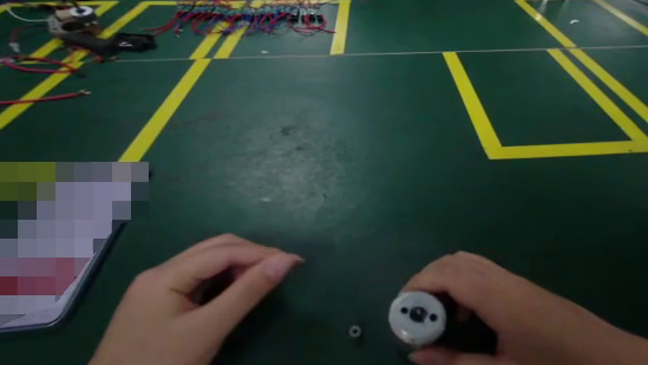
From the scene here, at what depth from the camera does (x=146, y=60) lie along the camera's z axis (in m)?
0.563

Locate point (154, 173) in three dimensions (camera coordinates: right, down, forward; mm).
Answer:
(-161, -21, 415)

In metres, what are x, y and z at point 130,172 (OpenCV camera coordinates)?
(-0.178, -0.023, 0.404)

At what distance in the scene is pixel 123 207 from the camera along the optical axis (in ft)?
1.314

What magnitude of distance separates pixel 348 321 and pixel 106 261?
0.194m

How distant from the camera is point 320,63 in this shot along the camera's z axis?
51.4cm

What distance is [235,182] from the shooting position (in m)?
0.389

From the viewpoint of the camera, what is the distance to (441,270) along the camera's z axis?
0.251 m

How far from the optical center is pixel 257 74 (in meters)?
0.510

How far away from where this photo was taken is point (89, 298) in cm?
33.9

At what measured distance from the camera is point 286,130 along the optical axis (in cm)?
43.0

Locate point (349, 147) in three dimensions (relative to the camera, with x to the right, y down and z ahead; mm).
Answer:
(28, -52, 398)

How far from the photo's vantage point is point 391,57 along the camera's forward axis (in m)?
0.509
